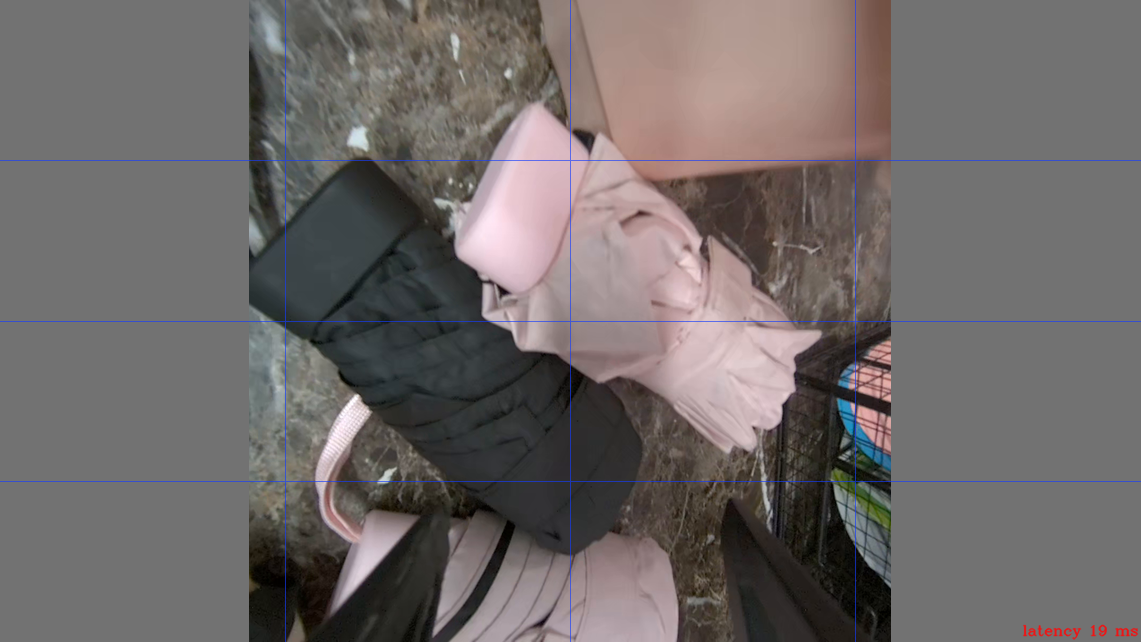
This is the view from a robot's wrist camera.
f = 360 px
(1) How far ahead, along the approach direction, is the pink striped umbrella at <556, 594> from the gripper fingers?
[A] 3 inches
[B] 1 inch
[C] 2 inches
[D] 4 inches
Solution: B
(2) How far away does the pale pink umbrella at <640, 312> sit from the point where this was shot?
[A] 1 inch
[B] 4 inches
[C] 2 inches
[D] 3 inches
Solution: B
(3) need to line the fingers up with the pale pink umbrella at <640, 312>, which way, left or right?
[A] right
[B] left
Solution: A
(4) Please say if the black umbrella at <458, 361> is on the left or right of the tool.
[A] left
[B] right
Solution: A
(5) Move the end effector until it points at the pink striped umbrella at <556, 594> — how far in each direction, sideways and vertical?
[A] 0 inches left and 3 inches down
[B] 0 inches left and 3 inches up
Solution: A
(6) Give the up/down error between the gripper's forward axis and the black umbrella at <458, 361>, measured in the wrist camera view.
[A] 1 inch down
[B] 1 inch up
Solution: B
